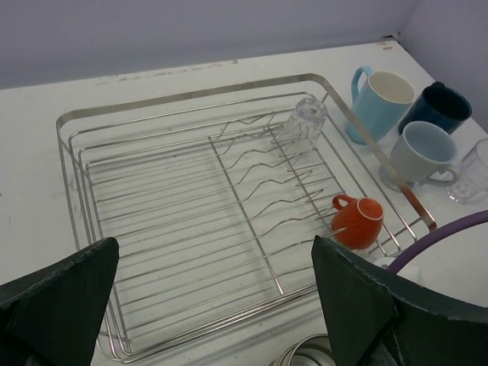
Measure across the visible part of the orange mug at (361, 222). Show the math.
Real size ≈ 6.8 cm
Opposite edges: (331, 221), (382, 223)
Size in the image = √((382 − 331)² + (223 − 221)²) = 51 px
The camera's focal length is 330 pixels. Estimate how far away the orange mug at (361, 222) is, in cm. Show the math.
Depth = focal length × real size / size in the image = 330 × 6.8 / 51 = 44.0 cm
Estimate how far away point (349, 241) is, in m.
0.456
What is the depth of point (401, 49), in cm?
82.1
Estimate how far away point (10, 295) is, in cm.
8.4
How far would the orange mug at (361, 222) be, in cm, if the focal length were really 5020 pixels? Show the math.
Depth = focal length × real size / size in the image = 5020 × 6.8 / 51 = 669.3 cm
